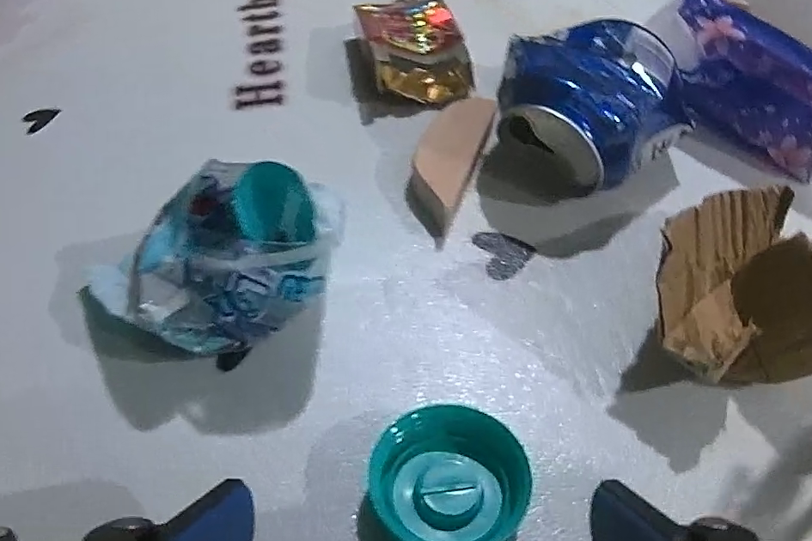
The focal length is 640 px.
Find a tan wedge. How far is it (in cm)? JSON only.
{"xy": [449, 153], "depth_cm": 28.1}
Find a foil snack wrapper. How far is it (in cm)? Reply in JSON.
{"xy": [415, 55], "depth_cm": 31.4}
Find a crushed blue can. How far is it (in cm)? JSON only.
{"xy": [587, 101], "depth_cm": 24.8}
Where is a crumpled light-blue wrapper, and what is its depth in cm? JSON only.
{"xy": [226, 264], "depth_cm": 18.9}
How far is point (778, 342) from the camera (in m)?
0.215
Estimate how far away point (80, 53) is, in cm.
35.5
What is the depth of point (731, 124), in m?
0.323
